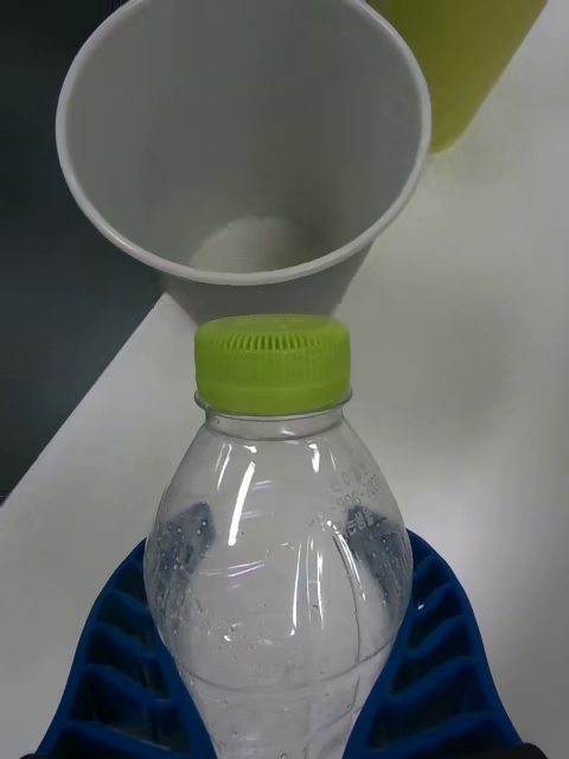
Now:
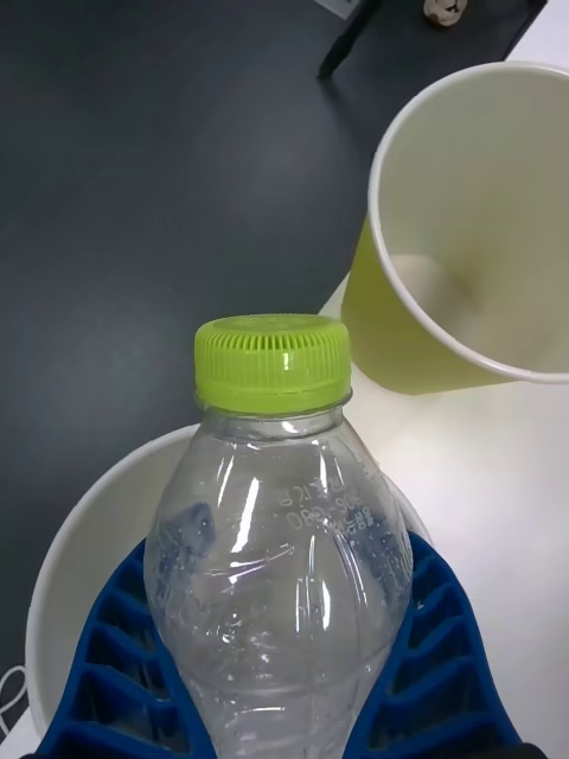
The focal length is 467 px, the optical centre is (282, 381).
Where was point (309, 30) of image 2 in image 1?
out of view
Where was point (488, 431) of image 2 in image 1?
[488, 183]
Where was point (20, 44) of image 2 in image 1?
out of view
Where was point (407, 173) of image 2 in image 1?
out of view
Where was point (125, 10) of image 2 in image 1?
out of view
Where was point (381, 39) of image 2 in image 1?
out of view
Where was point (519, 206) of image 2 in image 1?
out of view
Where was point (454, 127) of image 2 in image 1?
out of view
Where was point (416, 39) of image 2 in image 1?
out of view
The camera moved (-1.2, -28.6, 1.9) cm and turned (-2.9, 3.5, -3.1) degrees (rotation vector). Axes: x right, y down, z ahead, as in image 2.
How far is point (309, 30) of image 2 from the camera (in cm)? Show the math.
Same point in image 1: out of view, so can't triangulate
Depth ≈ 115.4 cm
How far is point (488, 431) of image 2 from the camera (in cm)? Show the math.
Same point in image 1: (488, 183)
Lens distortion: small
With the camera's turn undone = (488, 183) rotated by (2.9, -3.5, 3.1) degrees = (470, 171)
Disparity in y = 171 - 431 = -260 px
Pixels from centre = 171 - 381 = -210 px
Depth = (focal length * move down - pixels from centre * move ahead) / disparity = (467 * (-28.6) - (-210) * 1.9) / (-260) = (-13356.2 - (-399)) / (-260) = -12957.2 / (-260) = 49.8 cm
